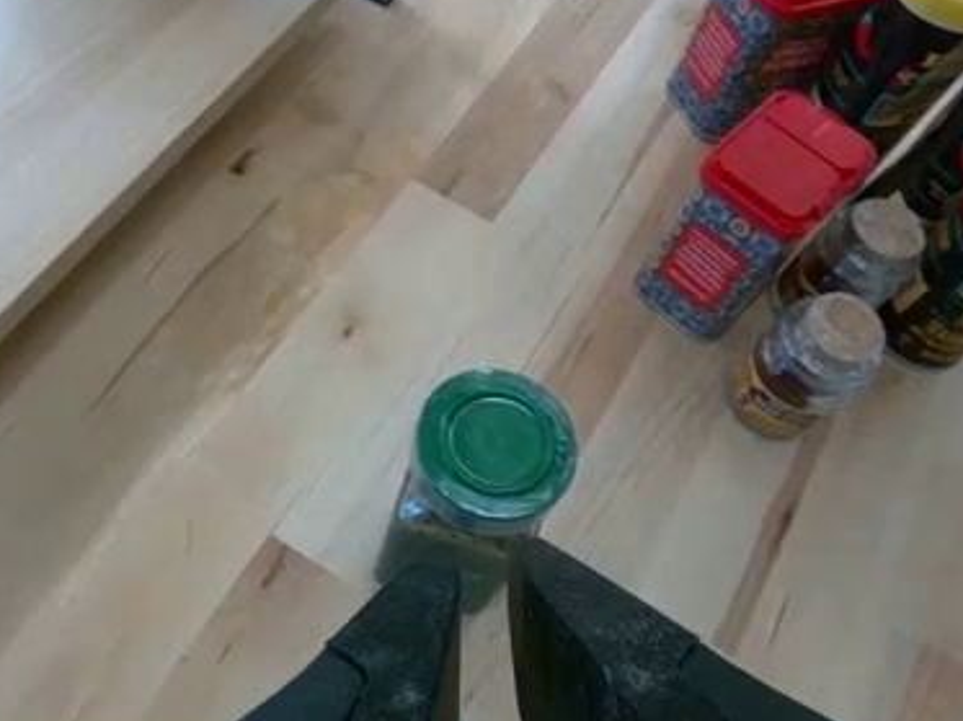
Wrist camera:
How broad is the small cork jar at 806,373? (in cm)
4.2 cm
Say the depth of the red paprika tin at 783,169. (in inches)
12.3 in
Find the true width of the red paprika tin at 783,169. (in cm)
4.3 cm
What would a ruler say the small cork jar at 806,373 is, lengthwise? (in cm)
6.5 cm
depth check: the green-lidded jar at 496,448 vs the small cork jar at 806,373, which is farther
the small cork jar
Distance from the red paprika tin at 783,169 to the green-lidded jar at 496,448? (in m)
0.181 m
